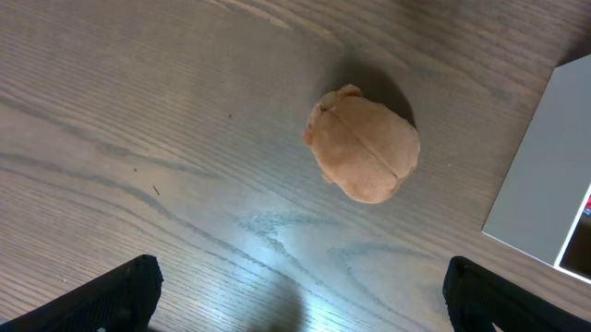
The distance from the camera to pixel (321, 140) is 10 inches.
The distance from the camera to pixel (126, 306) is 3 inches.
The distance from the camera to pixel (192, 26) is 13 inches.
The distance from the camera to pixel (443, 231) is 13 inches.
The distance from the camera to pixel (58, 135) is 14 inches.
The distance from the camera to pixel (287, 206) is 13 inches.
